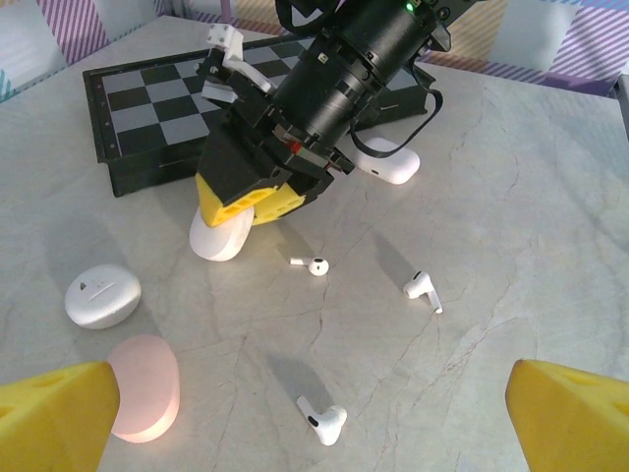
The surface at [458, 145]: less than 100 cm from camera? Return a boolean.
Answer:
True
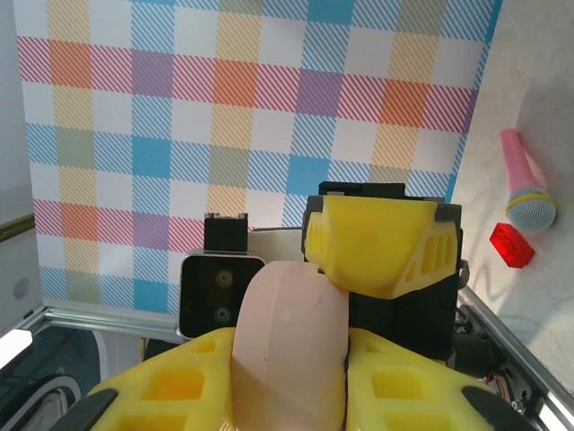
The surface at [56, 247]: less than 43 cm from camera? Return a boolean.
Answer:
False
